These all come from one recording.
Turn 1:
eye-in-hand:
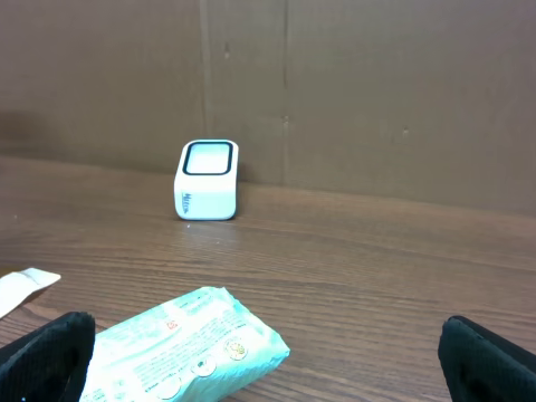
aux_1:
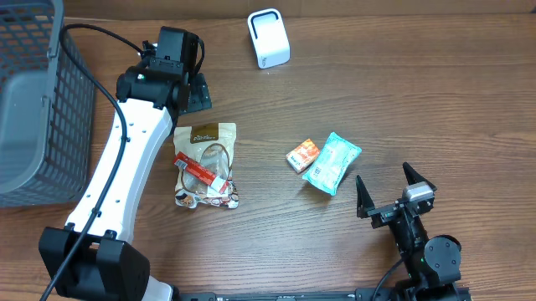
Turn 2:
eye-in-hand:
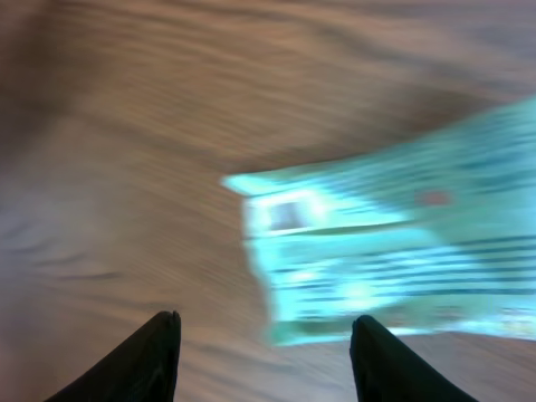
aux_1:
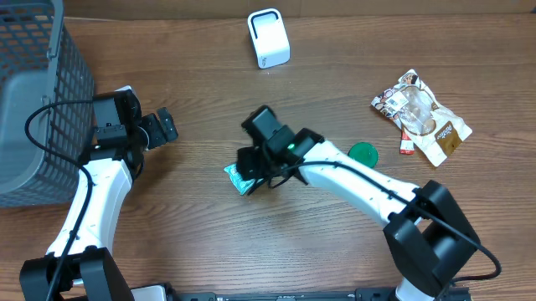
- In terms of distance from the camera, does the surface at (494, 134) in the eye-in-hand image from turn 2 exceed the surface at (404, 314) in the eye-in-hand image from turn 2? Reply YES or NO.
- NO.
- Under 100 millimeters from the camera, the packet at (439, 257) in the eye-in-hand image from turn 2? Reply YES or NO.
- NO.
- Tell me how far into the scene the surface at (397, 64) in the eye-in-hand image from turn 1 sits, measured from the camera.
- 528 millimeters.
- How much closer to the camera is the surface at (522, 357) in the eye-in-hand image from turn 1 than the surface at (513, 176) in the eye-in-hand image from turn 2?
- 61 millimeters.
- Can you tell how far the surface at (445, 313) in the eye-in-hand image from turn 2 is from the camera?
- 146 millimeters.
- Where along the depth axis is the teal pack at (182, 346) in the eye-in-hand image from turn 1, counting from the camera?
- 191 millimeters.
